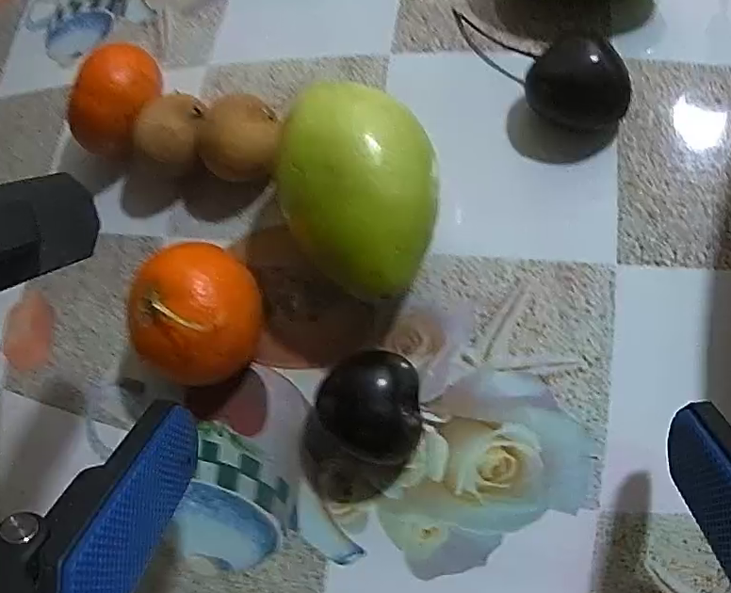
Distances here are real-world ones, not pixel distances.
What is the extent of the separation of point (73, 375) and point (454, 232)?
0.432 feet

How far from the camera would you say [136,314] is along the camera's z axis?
137 mm

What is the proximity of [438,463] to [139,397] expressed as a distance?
0.299 feet

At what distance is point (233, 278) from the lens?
0.140 meters

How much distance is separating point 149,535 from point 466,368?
84 mm

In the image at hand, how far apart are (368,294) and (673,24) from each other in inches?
4.67

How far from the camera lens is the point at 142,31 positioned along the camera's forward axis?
198mm

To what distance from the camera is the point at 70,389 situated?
0.573 feet

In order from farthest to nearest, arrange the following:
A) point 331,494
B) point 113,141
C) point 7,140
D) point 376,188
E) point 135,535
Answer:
point 7,140
point 113,141
point 331,494
point 376,188
point 135,535

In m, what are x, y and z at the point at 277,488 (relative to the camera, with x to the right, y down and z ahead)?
(-0.024, 0.052, 0.149)

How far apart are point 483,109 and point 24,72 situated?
210mm

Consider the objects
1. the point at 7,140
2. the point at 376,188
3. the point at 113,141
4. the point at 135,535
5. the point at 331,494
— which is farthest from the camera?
the point at 7,140

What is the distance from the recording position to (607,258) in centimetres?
13.5

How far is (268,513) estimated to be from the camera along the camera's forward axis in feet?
0.486

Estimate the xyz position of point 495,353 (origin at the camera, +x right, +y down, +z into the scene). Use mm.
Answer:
(32, 14, 139)

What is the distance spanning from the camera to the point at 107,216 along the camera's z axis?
18.3 cm

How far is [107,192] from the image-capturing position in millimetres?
186

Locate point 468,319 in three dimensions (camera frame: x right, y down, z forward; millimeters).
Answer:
(26, 6, 143)

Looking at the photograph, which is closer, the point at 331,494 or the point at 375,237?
the point at 375,237

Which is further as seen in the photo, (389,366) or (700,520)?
(389,366)

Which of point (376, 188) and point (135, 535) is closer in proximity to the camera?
point (135, 535)

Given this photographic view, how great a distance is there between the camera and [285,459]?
0.491 ft

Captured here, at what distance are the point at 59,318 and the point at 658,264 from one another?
188 mm
